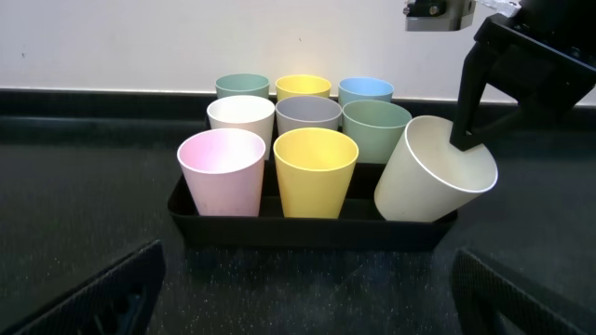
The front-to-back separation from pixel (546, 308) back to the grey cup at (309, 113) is 31.7 cm.
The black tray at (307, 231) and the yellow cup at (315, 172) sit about 5.9 cm from each other.
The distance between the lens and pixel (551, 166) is 42.3 cm.
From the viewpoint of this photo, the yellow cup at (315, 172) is 23.8 cm away.
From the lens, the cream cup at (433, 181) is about 22.5 cm away.
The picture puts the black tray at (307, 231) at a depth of 26.6 cm.
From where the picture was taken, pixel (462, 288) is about 9.1 cm away.
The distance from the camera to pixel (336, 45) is 44.2 cm.
